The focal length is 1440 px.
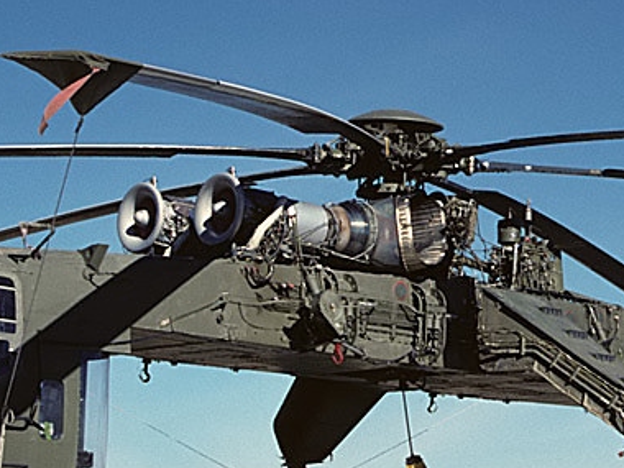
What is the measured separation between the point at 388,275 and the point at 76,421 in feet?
14.3

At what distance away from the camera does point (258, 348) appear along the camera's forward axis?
17400mm

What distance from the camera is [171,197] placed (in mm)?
17546

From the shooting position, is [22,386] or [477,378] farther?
[477,378]

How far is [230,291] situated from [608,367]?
566 centimetres

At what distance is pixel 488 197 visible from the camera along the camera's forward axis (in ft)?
61.7

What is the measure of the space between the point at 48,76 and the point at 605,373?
9.99 m

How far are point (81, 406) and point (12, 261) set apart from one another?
1820 millimetres

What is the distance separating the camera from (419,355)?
1843cm

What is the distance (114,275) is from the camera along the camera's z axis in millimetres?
16987

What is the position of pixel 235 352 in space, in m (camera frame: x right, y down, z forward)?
(-0.92, 1.44, 17.59)

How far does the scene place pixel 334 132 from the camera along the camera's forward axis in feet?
53.8

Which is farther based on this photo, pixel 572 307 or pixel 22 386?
pixel 572 307

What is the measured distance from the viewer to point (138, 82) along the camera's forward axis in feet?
42.0

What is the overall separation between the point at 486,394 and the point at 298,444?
2849mm

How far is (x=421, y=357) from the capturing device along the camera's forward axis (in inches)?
726

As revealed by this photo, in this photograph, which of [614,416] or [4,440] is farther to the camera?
[614,416]

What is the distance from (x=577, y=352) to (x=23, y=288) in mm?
7310

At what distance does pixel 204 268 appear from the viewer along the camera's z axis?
1708 centimetres

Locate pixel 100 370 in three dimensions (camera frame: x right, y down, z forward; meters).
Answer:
(-2.45, 1.61, 17.17)

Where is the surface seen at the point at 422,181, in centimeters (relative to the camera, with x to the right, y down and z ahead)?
(138, -65, 1800)
